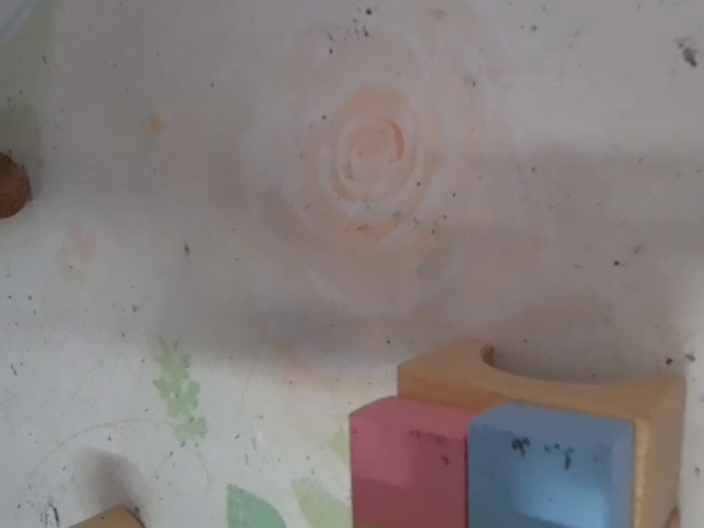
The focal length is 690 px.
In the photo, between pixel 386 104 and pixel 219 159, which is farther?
pixel 219 159

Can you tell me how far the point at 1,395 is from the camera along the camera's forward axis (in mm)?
328

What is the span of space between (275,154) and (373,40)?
0.151 ft

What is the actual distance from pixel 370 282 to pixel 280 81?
0.061 meters

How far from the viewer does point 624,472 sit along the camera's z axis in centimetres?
11.5

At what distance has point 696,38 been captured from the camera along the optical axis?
0.438ft

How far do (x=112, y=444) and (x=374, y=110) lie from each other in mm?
166

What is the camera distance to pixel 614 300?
15.1 centimetres

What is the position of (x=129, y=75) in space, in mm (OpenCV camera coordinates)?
(-68, -57, 252)

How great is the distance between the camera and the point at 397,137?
0.609 ft

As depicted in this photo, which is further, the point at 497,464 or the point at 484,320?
the point at 484,320

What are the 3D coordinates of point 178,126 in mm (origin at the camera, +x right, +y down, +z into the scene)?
(-51, -40, 240)

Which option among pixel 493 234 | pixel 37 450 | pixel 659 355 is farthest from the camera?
pixel 37 450

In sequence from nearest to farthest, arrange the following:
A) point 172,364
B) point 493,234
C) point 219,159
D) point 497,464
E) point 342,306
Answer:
point 497,464 < point 493,234 < point 342,306 < point 219,159 < point 172,364

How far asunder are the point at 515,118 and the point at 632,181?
0.033 metres

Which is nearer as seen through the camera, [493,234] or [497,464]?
[497,464]

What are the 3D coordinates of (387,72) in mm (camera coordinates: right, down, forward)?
(11, -47, 186)

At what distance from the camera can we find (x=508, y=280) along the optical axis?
16.8 cm

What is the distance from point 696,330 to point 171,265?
17.3 centimetres

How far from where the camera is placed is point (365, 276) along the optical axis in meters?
0.198

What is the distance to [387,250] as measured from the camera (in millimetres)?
192

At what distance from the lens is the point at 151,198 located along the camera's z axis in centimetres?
25.2

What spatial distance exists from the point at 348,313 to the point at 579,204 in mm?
76
